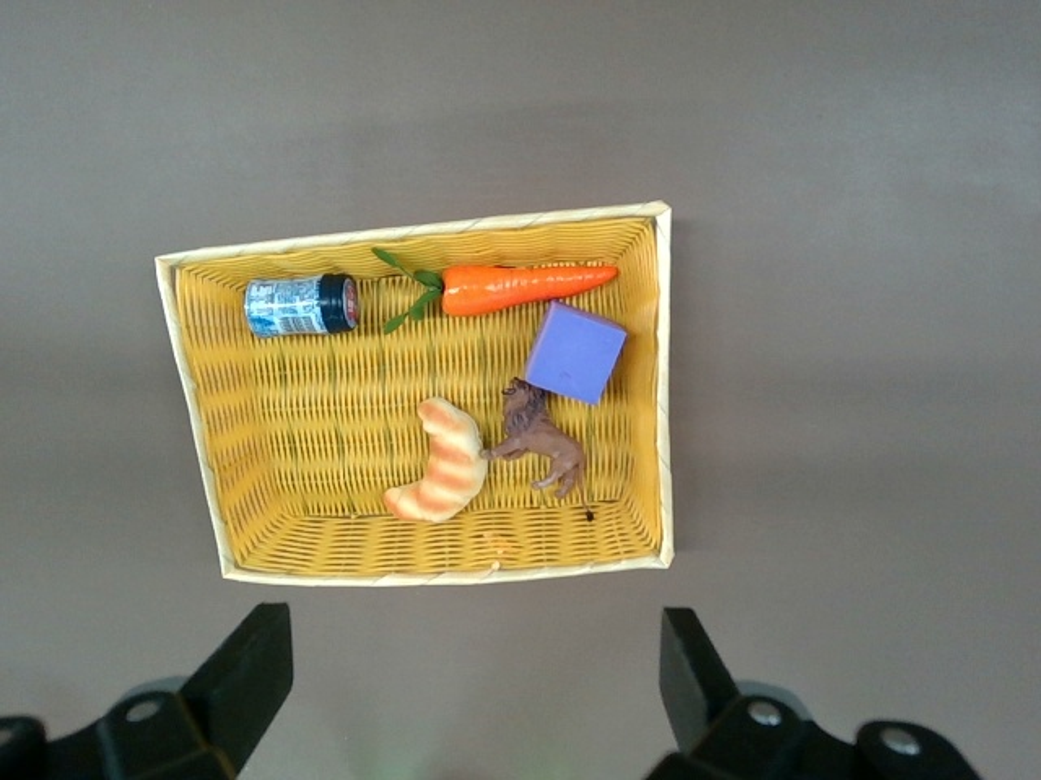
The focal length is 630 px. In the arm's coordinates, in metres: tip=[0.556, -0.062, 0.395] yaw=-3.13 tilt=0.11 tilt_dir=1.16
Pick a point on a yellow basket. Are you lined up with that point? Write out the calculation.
Yellow basket: pixel (422, 236)
Where the gripper would land: (525, 376)
Error right in the image ~ -0.074 m
Error up in the image ~ 0.107 m
Image right, in the arm's axes = (cos(yaw), sin(yaw)) = (cos(-3.13), sin(-3.13)) = (-1.000, -0.012)
Image up, in the arm's axes = (-sin(yaw), cos(yaw)) = (0.012, -1.000)
Move = error right * image right + error up * image up = -0.074 * (-1.000, -0.012) + 0.107 * (0.012, -1.000) = (0.075, -0.106) m
New position = tip + move = (0.556, -0.062) + (0.075, -0.106) = (0.631, -0.168) m
Length of the move = sqrt(0.075**2 + (-0.106)**2) = 0.130 m
Lined up (within 0.02 m)? 0.130 >= 0.02, so no
